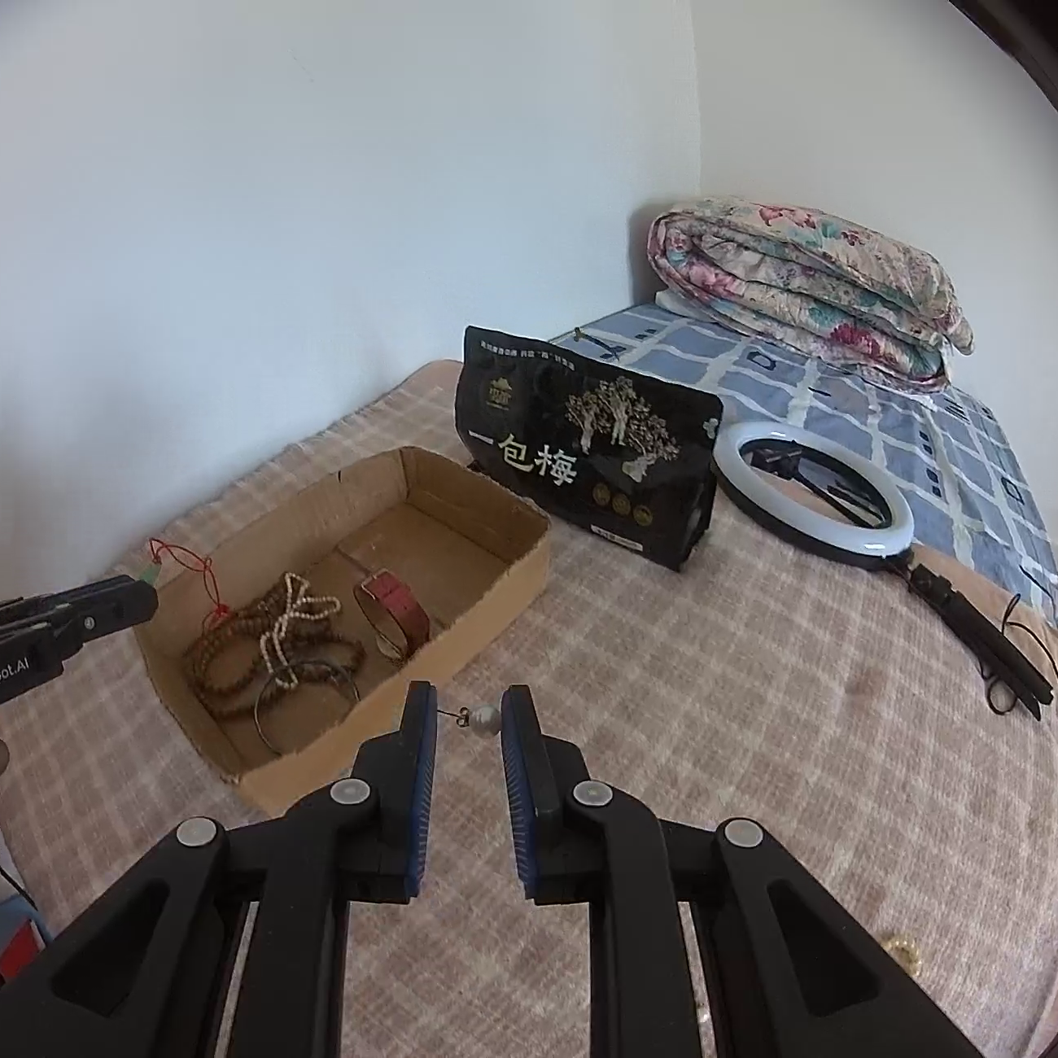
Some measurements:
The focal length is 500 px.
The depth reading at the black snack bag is 358 mm.
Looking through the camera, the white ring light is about 347 mm away.
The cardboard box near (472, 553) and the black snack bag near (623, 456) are 140 mm apart.
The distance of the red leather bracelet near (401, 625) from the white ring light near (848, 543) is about 388 mm.
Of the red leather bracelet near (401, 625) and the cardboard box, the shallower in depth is the red leather bracelet.
